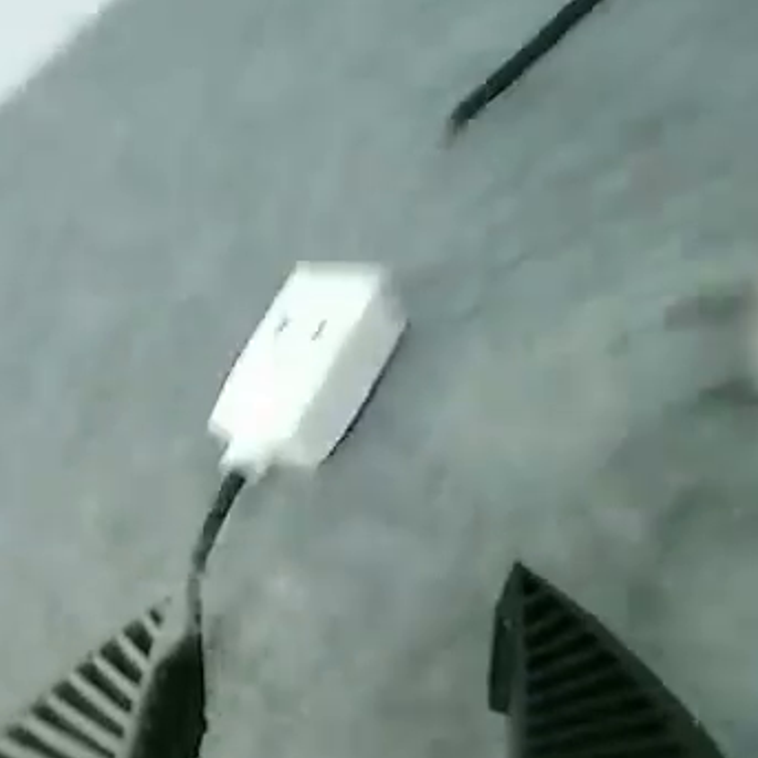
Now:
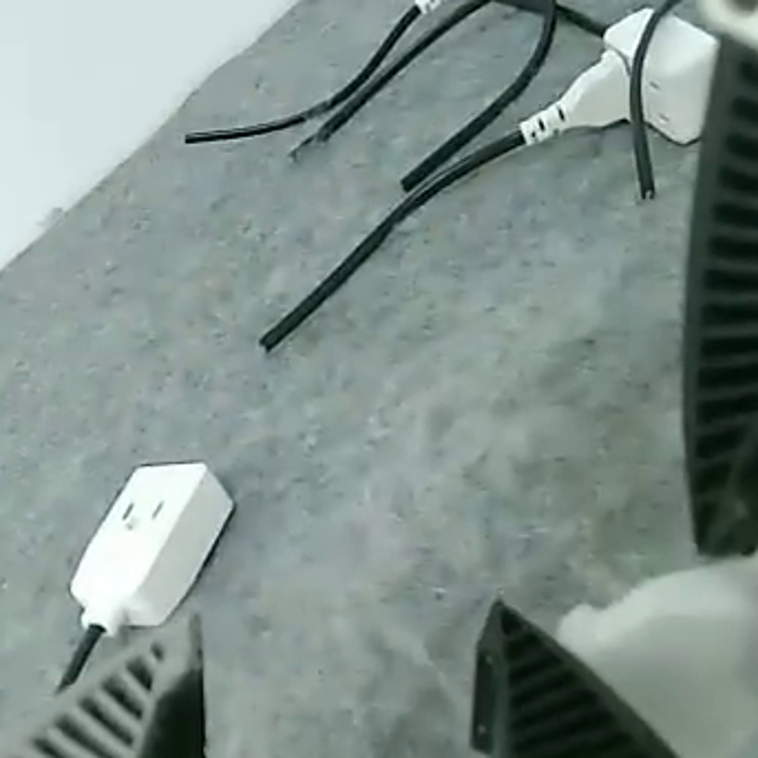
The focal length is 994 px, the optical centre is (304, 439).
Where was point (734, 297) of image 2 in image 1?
on the gripper
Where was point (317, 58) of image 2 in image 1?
out of view
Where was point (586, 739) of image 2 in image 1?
on the gripper
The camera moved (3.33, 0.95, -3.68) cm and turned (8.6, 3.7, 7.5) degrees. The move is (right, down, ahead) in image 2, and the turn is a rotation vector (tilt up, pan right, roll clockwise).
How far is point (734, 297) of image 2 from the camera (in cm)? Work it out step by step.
Match in image 1: it moves with the camera, so can't triangulate
Depth by eye: about 9.7 cm
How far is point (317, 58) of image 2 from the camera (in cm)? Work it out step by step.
Match in image 1: out of view, so can't triangulate
Depth by eye: about 46.2 cm
